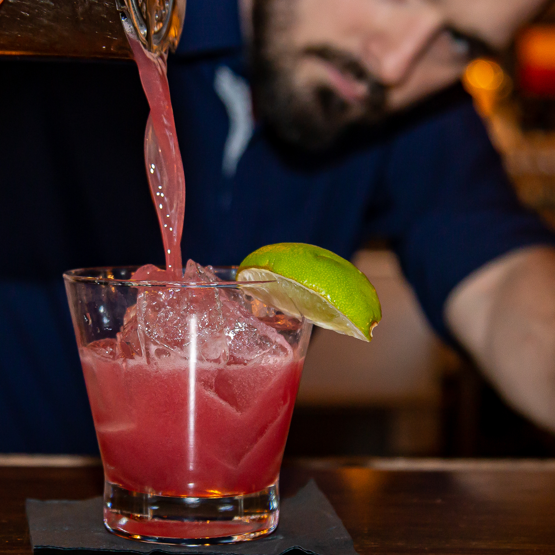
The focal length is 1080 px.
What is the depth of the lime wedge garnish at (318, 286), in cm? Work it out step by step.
Edge pixels: (245, 257), (381, 317)
True span ≈ 10.7 cm
Apparent span = sqrt((381 - 245)^2 + (317 - 257)^2) = 149 px
Distance = focal length * true span / apparent span = 1080 * 10.7 / 149 = 77.6 cm
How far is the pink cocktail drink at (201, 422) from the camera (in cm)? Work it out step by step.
Edge pixels: (222, 267), (222, 542)
True span ≈ 20.2 cm
Apparent span = 542 - 267 = 275 px
Distance = focal length * true span / apparent span = 1080 * 20.2 / 275 = 79.3 cm
